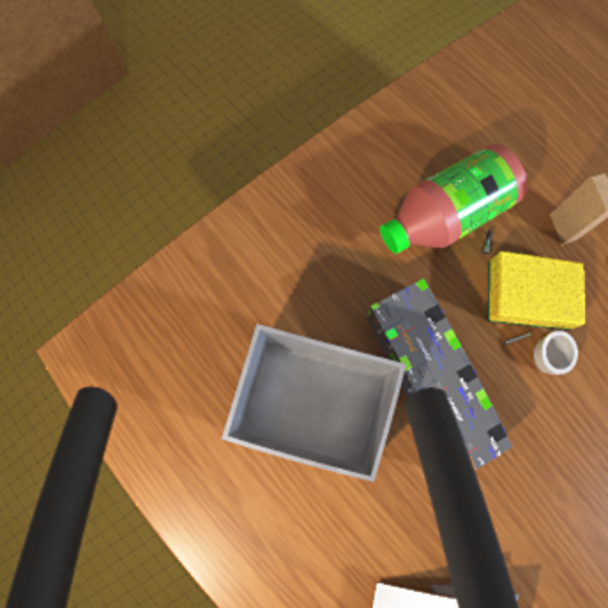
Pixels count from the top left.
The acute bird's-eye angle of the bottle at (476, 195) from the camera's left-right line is 30 degrees.
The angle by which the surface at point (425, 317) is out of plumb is 90 degrees.
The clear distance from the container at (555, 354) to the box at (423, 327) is 7.6 centimeters.
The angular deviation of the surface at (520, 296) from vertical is 90 degrees.
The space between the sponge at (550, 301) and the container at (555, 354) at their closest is 0.6 centimeters.
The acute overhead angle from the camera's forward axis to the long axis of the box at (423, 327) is 26 degrees.
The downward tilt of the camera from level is 77 degrees.
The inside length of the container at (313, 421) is 11.3 centimeters.
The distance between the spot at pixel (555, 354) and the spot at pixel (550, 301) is 6.0 centimeters.
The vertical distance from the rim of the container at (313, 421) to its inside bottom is 8.1 centimeters.
